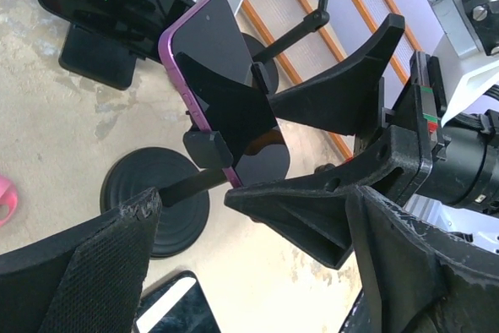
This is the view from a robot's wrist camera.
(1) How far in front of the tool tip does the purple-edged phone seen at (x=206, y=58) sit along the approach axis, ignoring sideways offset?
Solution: Still 0.082m.
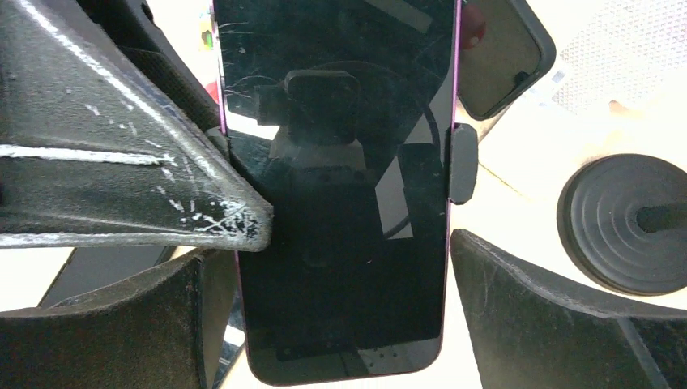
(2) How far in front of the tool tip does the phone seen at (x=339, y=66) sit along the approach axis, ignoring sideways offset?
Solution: Still 0.010m.
